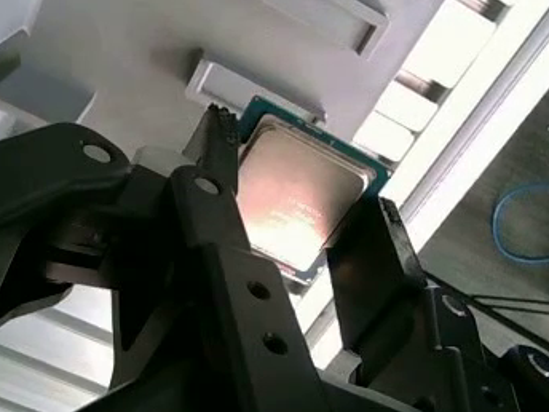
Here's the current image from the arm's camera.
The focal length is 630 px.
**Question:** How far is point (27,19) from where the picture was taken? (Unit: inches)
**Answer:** 9.9

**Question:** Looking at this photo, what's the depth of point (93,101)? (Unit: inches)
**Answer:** 10.6

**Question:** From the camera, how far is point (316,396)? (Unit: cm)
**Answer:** 7.5

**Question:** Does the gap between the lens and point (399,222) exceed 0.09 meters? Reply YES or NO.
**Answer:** YES

